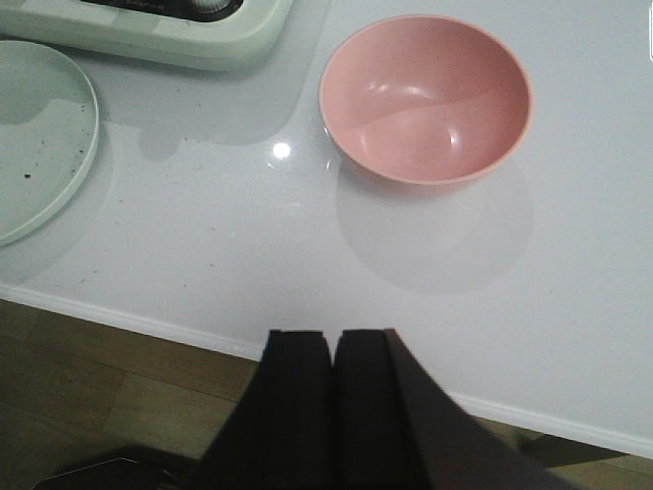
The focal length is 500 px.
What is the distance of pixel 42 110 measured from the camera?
0.390m

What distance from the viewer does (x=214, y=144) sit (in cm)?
38.0

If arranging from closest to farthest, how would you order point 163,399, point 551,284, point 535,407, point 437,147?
point 535,407
point 551,284
point 437,147
point 163,399

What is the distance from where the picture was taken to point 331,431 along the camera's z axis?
8.1 cm

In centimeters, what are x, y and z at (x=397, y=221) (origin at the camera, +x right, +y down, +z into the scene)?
(5.2, -0.9, 35.0)

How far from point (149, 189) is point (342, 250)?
14.7 cm

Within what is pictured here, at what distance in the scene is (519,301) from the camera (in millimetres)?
323

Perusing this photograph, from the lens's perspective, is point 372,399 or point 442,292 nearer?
point 372,399

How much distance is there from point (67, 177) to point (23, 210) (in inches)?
1.45

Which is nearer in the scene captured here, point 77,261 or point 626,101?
point 77,261

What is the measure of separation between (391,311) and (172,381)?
2.785 ft

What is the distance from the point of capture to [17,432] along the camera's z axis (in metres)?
1.019

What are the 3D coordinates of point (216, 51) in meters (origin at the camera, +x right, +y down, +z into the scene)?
(-0.074, -0.126, 0.350)

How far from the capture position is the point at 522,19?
1.387 feet

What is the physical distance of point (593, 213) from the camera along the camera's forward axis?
0.347m

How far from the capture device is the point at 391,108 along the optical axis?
0.375 metres

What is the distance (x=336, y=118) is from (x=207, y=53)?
3.94 inches

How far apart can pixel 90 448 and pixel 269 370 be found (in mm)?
1089

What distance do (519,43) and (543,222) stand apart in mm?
162

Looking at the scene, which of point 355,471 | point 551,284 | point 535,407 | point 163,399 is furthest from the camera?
point 163,399

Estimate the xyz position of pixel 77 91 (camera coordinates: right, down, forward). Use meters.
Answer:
(-0.192, -0.111, 0.395)

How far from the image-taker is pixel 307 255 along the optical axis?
341mm

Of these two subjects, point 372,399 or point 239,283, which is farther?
point 239,283
